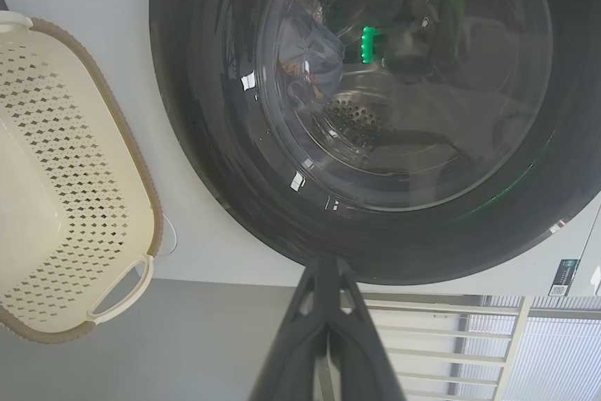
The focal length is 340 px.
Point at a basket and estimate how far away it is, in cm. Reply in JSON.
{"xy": [25, 205], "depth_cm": 41.5}
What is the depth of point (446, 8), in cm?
32.3
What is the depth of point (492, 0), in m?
0.306
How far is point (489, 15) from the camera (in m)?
0.312
